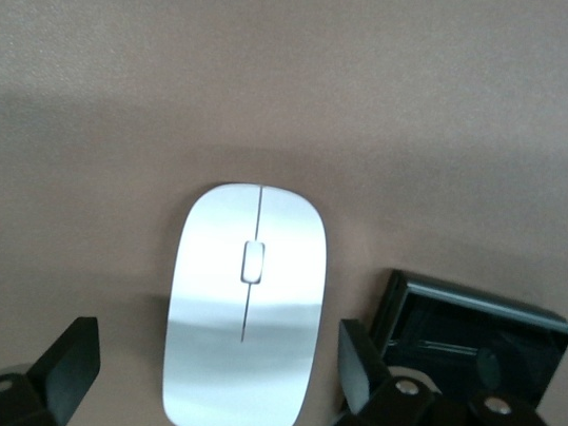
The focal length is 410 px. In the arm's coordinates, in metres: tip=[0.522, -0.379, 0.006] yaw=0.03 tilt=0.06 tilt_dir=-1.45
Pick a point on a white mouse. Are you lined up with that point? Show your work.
White mouse: pixel (247, 306)
Going straight down, the gripper lands at: (219, 344)
Gap right in the image ≈ 0.012 m
Gap up in the image ≈ 0.022 m
Image right, in the arm's axes = (cos(yaw), sin(yaw)) = (cos(0.03), sin(0.03)) = (1.000, 0.030)
Image up, in the arm's axes = (-sin(yaw), cos(yaw)) = (-0.030, 1.000)
Move = gap right · image right + gap up · image up = 0.012 · (1.000, 0.030) + 0.022 · (-0.030, 1.000) = (0.011, 0.022) m
Target = tip + move = (0.522, -0.379) + (0.011, 0.022) = (0.533, -0.357) m
Distance to move = √(0.011² + 0.022²) = 0.025 m
Lined up (within 0.02 m)? 0.025 ≥ 0.02, so no
